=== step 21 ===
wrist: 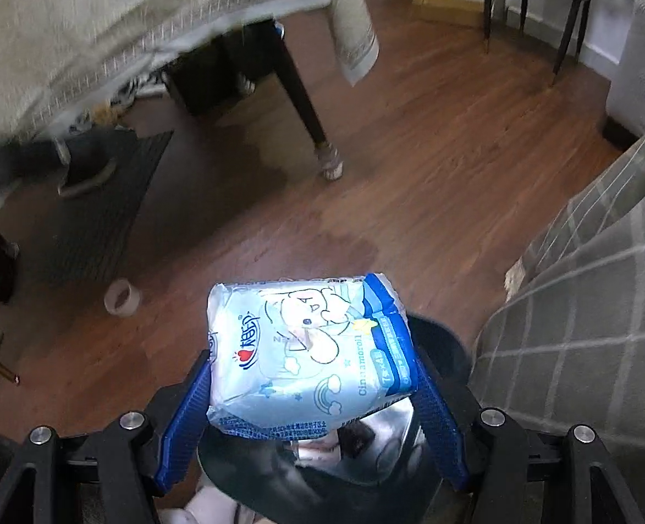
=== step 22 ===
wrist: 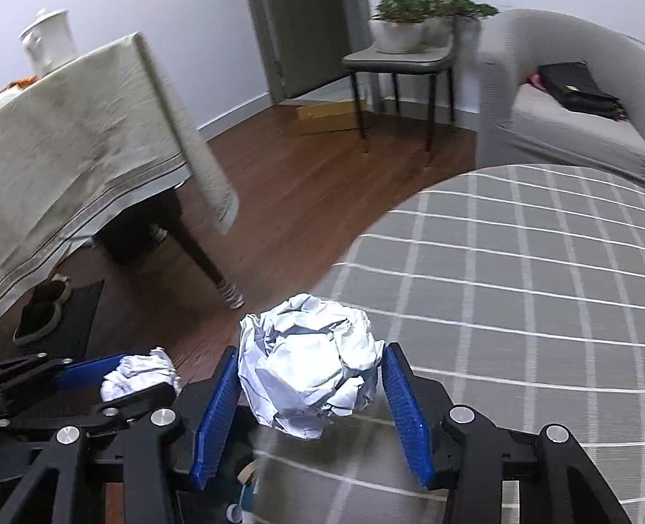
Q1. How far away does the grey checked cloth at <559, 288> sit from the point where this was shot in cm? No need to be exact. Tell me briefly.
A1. That's 18 cm.

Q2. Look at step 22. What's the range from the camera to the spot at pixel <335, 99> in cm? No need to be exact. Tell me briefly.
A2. Approximately 207 cm.

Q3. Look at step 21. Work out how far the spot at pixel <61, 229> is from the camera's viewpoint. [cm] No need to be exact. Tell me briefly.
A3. Roughly 87 cm from the viewpoint.

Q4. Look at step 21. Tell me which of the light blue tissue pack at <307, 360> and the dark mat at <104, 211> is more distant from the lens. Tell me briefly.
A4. Farther: the dark mat

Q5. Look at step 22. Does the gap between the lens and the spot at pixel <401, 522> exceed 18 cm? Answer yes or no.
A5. No

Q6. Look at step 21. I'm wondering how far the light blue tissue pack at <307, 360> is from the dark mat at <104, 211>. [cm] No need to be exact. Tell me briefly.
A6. They're about 103 cm apart.

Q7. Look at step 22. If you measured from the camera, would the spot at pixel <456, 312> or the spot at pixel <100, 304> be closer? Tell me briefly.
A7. I'd say the spot at pixel <456, 312>.

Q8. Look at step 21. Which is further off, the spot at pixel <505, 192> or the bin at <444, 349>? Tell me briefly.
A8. The spot at pixel <505, 192>.

